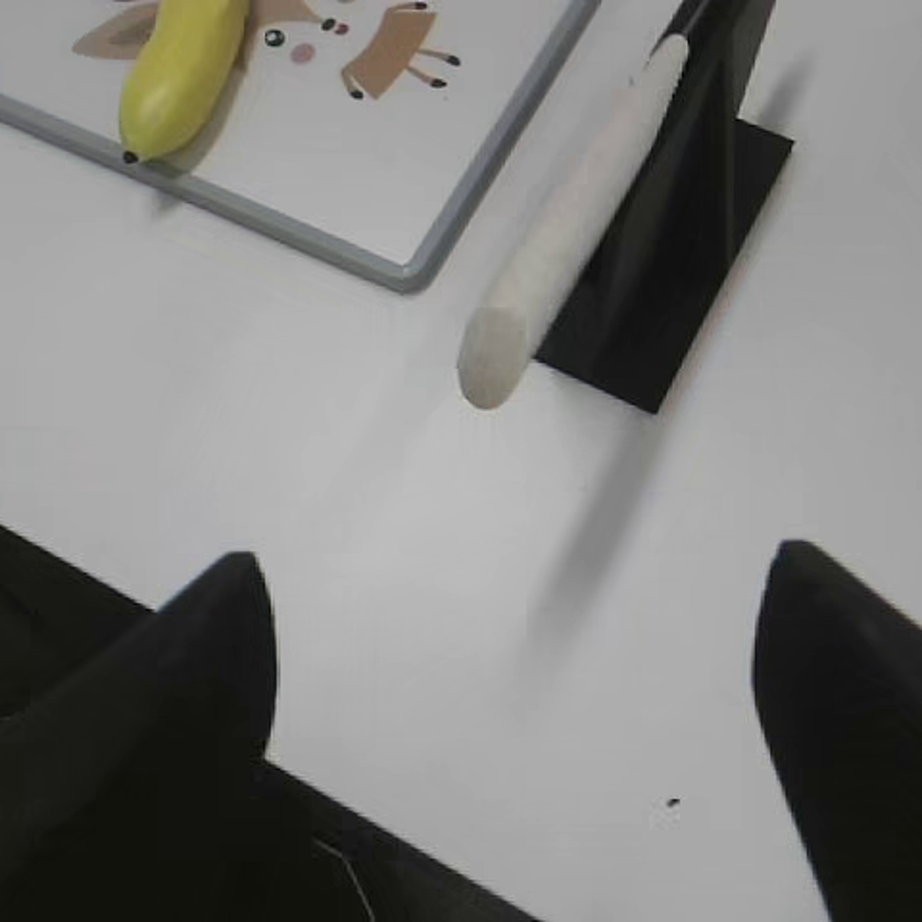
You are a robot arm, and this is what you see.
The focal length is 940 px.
Q: how wide the knife handle at (573,223) is? [metres]
A: 0.018
Q: what is distance of the knife handle at (573,223) to the camera
[metres]
A: 0.251
